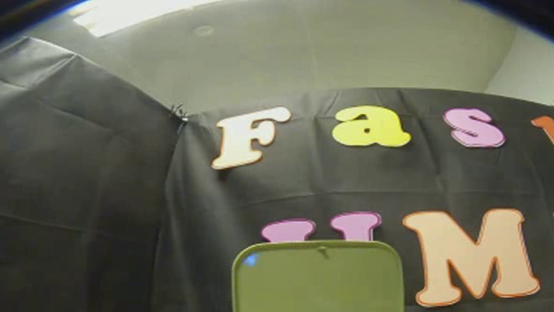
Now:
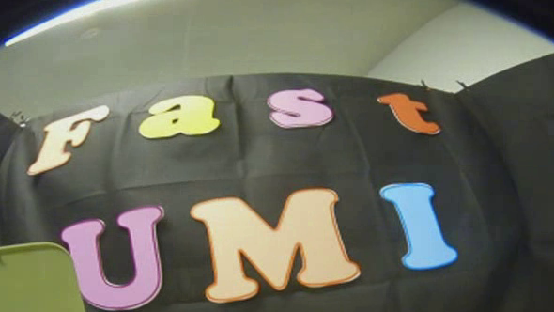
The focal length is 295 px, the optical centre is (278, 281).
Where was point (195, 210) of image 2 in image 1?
[408, 220]
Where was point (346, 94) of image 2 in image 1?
[505, 115]
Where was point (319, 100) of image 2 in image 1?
[488, 120]
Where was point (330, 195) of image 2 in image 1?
[518, 216]
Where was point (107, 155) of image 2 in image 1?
[306, 157]
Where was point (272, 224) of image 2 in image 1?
[474, 238]
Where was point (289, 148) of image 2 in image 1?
[475, 166]
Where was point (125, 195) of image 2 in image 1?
[334, 199]
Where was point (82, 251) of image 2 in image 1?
hidden
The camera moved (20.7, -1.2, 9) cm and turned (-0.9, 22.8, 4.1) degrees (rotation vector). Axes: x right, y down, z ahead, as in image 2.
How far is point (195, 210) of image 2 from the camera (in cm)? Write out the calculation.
Match in image 1: (408, 220)
Lens distortion: too large to triangulate
Depth by eye ≈ 62.4 cm
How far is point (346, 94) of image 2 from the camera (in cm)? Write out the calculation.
Match in image 1: (505, 115)
Lens distortion: too large to triangulate
Depth by eye ≈ 68.3 cm
